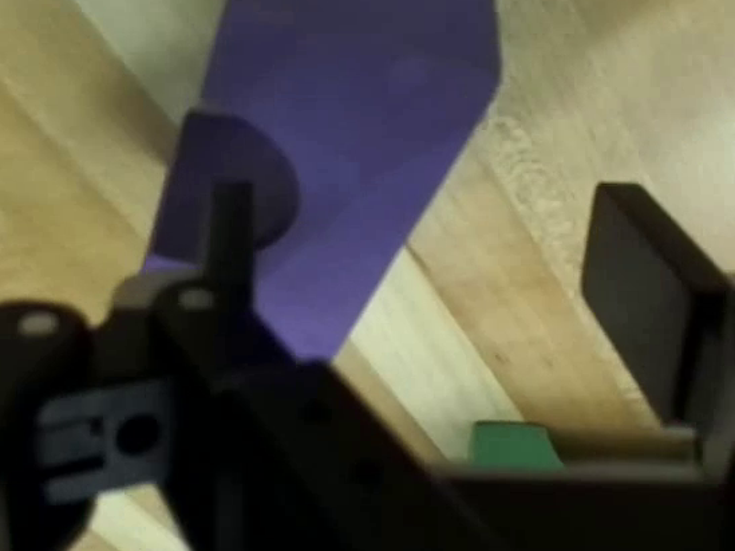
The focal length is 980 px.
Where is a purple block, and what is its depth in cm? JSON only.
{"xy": [367, 3], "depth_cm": 13.1}
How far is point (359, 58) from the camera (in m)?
0.13
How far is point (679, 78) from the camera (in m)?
0.17
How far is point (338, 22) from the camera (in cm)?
12.7
